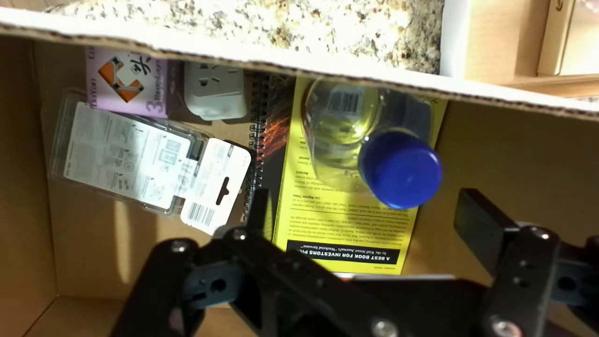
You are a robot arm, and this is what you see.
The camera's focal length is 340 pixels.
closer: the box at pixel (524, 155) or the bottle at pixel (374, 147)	The bottle.
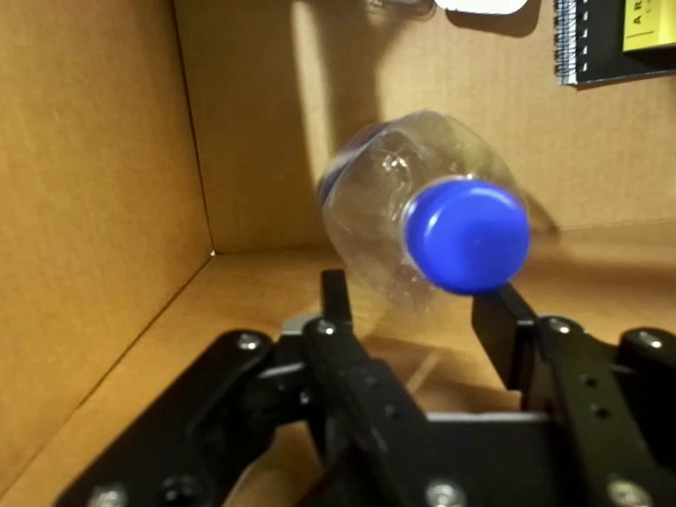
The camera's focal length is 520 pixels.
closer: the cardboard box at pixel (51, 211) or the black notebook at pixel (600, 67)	The cardboard box.
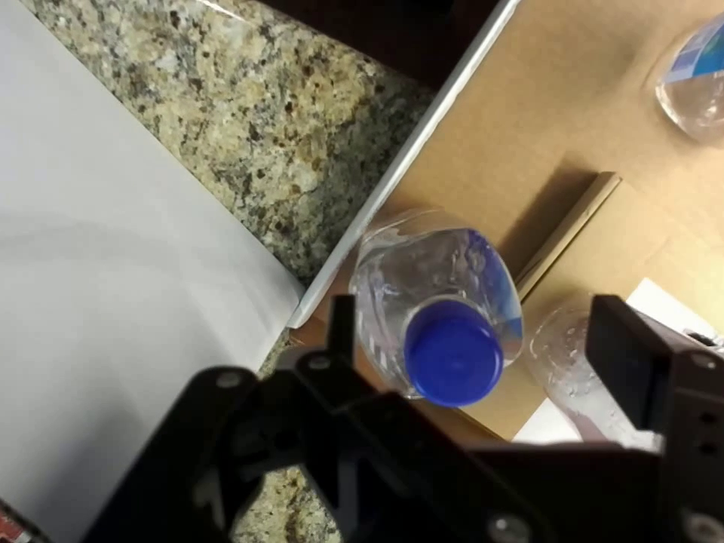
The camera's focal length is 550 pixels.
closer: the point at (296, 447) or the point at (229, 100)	The point at (296, 447).
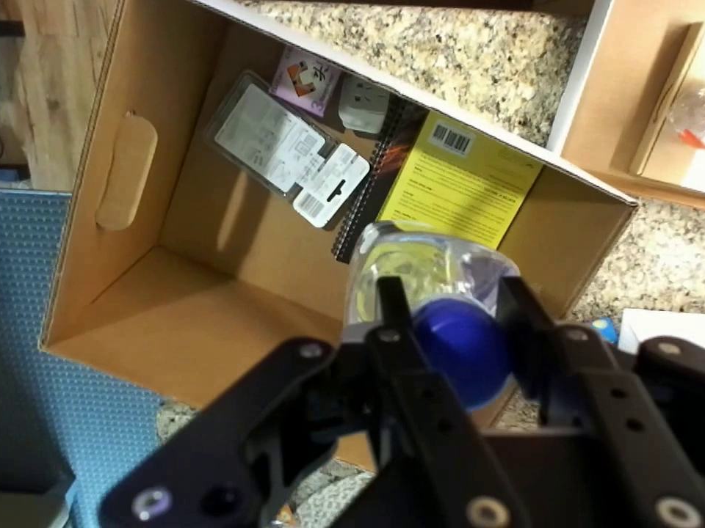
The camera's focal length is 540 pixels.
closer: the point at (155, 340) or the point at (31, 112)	The point at (155, 340).
